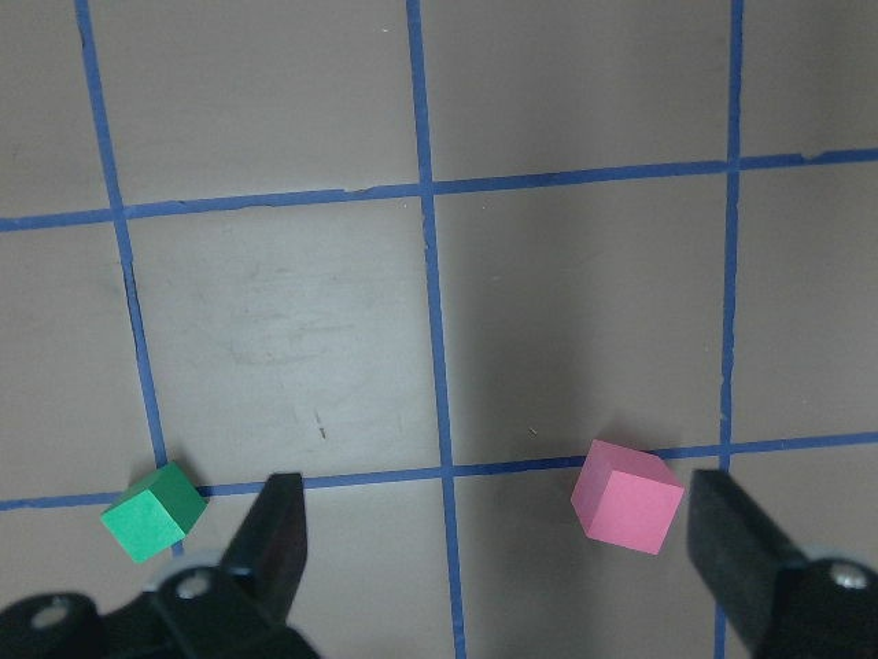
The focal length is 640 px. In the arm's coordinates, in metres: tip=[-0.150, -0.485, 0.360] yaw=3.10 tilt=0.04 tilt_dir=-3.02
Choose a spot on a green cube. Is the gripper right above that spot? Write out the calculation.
Green cube: at (159, 508)
Going straight down, the gripper lands at: (455, 286)
Offset right in the image ≈ -0.232 m
Offset up in the image ≈ -0.162 m
Image right, in the arm's axes = (cos(yaw), sin(yaw)) = (cos(3.10), sin(3.10)) = (-0.999, 0.042)
Image up, in the arm's axes = (-sin(yaw), cos(yaw)) = (-0.042, -0.999)
Move = offset right × image right + offset up × image up = -0.232 × (-0.999, 0.042) + (-0.162) × (-0.042, -0.999) = (0.239, 0.152) m
New position = tip + move = (-0.150, -0.485) + (0.239, 0.152) = (0.089, -0.333) m
Length of the move = √(0.239² + 0.152²) = 0.283 m
Lined up (within 0.02 m)? 0.283 ≥ 0.02, so no
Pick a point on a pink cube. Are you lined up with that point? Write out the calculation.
Pink cube: at (626, 497)
Going straight down, the gripper lands at: (455, 286)
Offset right in the image ≈ 0.126 m
Offset up in the image ≈ -0.157 m
Image right, in the arm's axes = (cos(yaw), sin(yaw)) = (cos(3.10), sin(3.10)) = (-0.999, 0.042)
Image up, in the arm's axes = (-sin(yaw), cos(yaw)) = (-0.042, -0.999)
Move = offset right × image right + offset up × image up = 0.126 × (-0.999, 0.042) + (-0.157) × (-0.042, -0.999) = (-0.119, 0.162) m
New position = tip + move = (-0.150, -0.485) + (-0.119, 0.162) = (-0.269, -0.323) m
Length of the move = √((-0.119)² + 0.162²) = 0.201 m
Lined up (within 0.02 m)? 0.201 ≥ 0.02, so no
